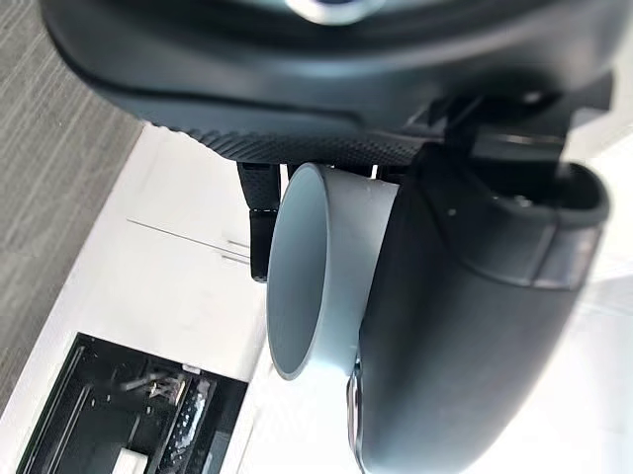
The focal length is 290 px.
The spot at (279, 279) — depth (cm)? Format: JSON -> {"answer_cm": 13.9}
Work out whether the spot at (415, 416) or the spot at (430, 75) is the more distant one. Format: JSON -> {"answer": "spot at (415, 416)"}
The spot at (250, 132) and the spot at (79, 306): which one is nearer to the camera? Format: JSON -> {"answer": "spot at (250, 132)"}
Not the pixel distance, the real one: how far is the spot at (564, 223) from the spot at (250, 132) (cm)? Format: JSON -> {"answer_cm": 5.8}
What distance separates the spot at (337, 262) from the camera (cm)? Format: JSON -> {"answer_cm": 7.9}
In the actual world, the spot at (337, 262) is how far from the spot at (279, 279) (cm)? Format: JSON -> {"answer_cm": 6.6}
What's the z-distance of the spot at (564, 223) from the camera (cm)? Format: JSON -> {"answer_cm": 4.4}
How far apart, point to point, are the spot at (415, 416) and the spot at (430, 75) (cm)? Format: JSON -> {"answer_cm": 6.5}
